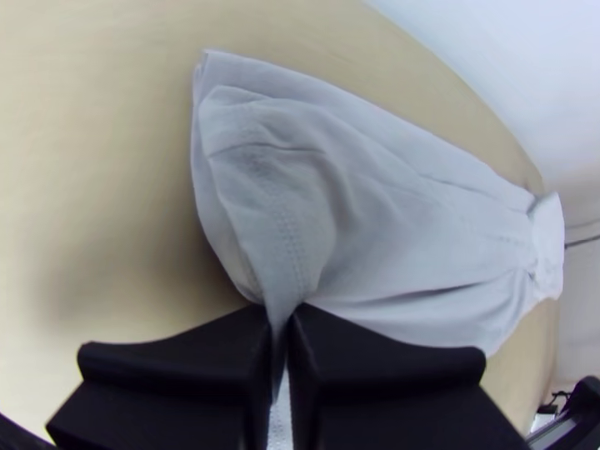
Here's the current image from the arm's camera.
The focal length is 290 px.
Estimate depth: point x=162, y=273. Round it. The distance between the lens and point x=162, y=273 is 10 cm.
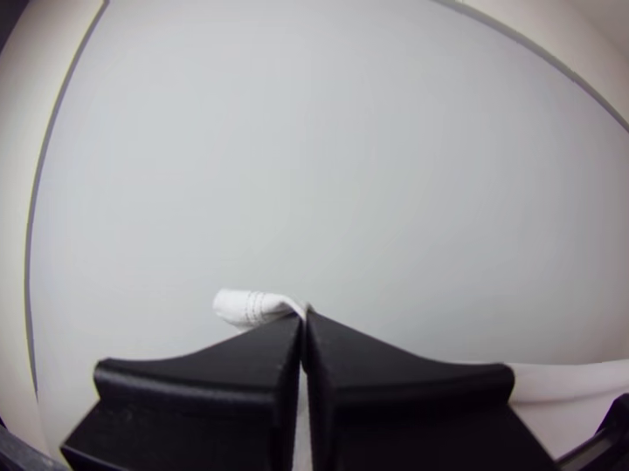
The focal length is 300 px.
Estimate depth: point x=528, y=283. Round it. The distance between the lens and point x=528, y=283 is 43 cm.
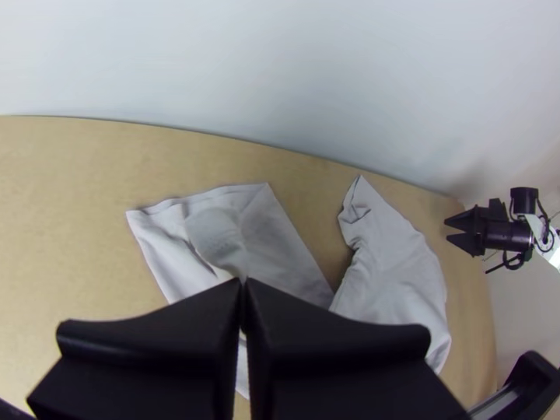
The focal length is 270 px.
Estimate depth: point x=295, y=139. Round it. The distance between the lens and point x=295, y=139 is 47 cm.
